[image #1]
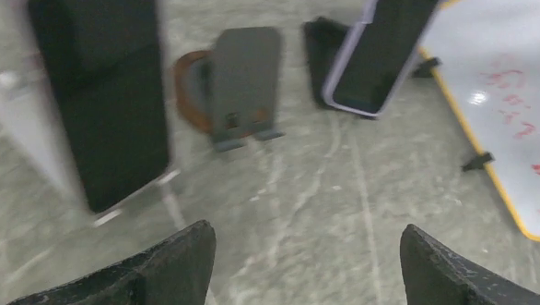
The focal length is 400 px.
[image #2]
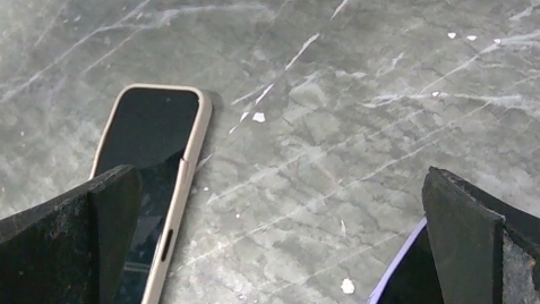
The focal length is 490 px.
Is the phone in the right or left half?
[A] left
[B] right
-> [A]
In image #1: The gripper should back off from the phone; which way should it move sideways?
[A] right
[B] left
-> [B]
